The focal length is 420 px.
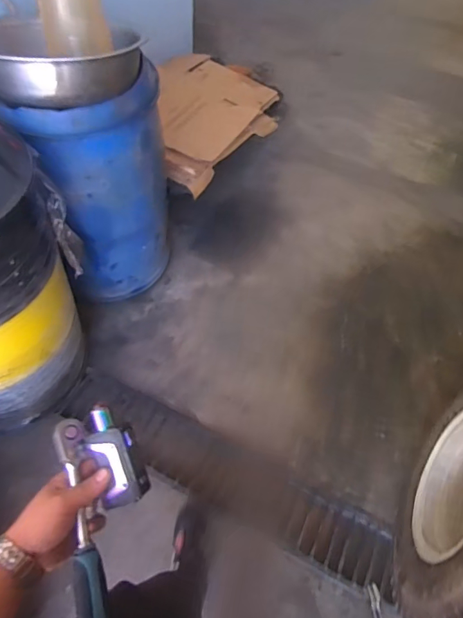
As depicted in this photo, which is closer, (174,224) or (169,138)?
(169,138)

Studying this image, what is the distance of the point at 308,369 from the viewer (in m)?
1.795

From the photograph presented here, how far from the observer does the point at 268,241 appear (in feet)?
7.221

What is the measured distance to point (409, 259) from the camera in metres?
2.140

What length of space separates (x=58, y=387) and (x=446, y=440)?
53.04 inches

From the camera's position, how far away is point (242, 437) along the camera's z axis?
1646mm

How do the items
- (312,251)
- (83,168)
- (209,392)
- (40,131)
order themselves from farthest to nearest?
(312,251), (209,392), (83,168), (40,131)

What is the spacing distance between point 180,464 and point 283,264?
103.4 cm

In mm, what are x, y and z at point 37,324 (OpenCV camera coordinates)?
(-570, 45, 1283)

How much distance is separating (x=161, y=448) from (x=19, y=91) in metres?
1.237

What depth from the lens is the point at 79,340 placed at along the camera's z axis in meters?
1.651

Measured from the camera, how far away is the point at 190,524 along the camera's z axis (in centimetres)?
136.4

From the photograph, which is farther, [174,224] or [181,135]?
[174,224]

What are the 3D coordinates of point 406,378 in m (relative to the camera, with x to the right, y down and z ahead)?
(0.756, 0.298, 1.817)

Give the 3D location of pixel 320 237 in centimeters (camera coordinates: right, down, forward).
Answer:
(46.1, -36.7, 216.1)

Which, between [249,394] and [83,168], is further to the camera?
[249,394]

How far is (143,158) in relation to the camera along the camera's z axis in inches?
54.88

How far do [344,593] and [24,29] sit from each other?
204.0cm

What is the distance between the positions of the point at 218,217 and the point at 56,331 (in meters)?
1.186

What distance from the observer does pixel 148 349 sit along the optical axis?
6.001 ft

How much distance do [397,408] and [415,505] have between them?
0.446m

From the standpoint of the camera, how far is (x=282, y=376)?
1.765 m

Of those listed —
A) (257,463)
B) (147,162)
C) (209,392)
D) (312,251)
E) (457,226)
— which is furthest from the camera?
(457,226)
